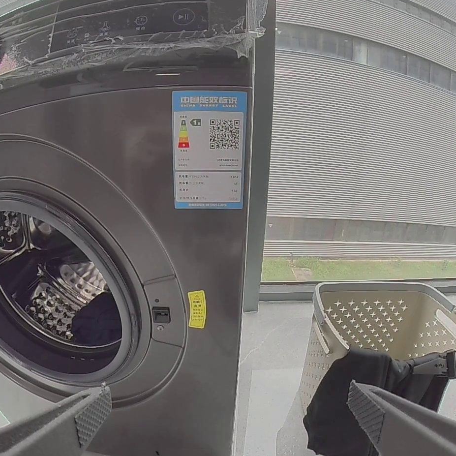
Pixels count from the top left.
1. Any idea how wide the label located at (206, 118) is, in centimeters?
6.6 cm.
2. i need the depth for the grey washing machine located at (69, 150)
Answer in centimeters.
21.9 cm.
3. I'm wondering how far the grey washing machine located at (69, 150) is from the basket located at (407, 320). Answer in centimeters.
86.1 cm.
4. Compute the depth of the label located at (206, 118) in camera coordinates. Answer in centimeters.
20.9 cm.
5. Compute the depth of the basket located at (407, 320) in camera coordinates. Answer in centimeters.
64.3 cm.
